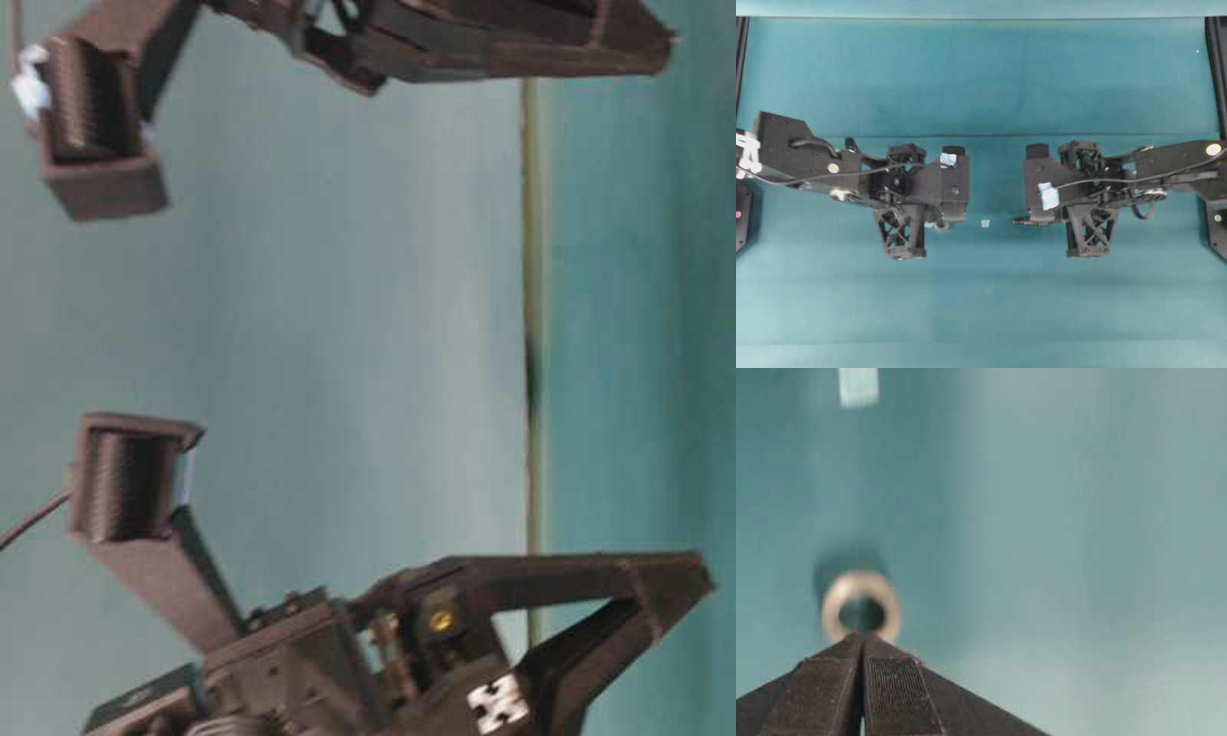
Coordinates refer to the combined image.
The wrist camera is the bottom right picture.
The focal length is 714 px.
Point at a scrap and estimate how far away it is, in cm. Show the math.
Location: (858, 377)
Edges: (838, 380), (879, 380)
Size in pixels = 879 - 838 = 41 px
Real size ≈ 1.2 cm
Depth = focal length * real size / size in pixels = 714 * 1.2 / 41 = 20.9 cm
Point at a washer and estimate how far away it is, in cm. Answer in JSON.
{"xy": [861, 581], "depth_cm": 21.0}
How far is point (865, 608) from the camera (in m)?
0.215
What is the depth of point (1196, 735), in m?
0.229
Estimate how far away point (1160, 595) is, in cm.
22.2
